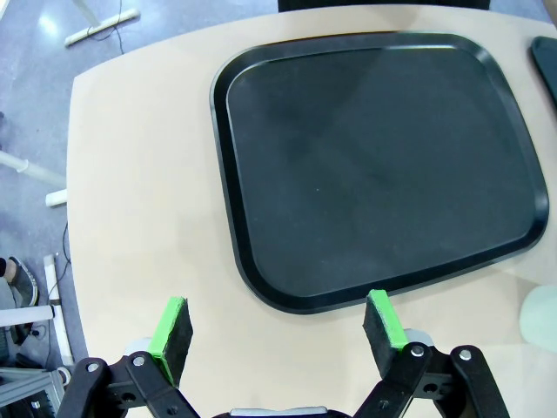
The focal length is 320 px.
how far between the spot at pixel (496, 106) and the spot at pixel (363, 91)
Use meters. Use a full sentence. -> The actual distance between the spot at pixel (496, 106) and the spot at pixel (363, 91) is close to 0.170 m.
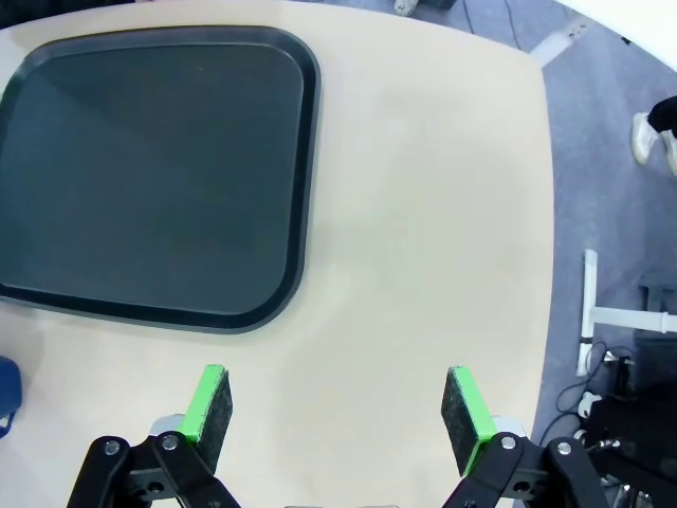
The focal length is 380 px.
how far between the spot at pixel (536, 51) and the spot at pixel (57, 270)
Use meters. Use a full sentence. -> The actual distance between the spot at pixel (536, 51) and the spot at pixel (57, 270) is close to 0.898 m.
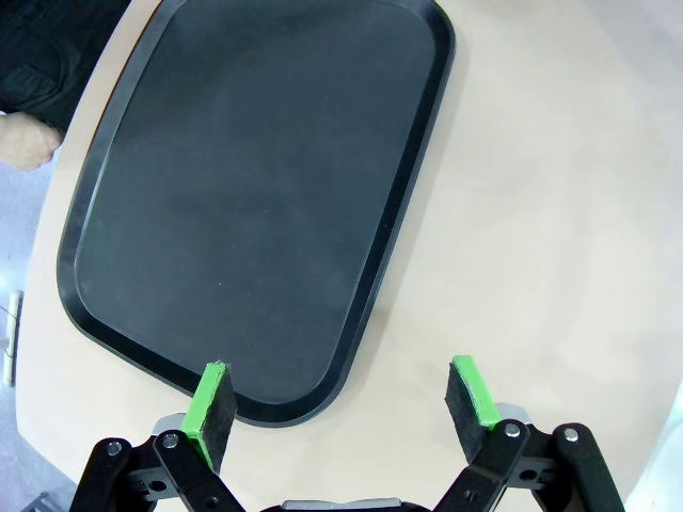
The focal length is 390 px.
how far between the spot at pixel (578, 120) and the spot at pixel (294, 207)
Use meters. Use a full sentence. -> The actual distance between the spot at pixel (578, 120) and the spot at pixel (294, 207) is close to 0.222 m.
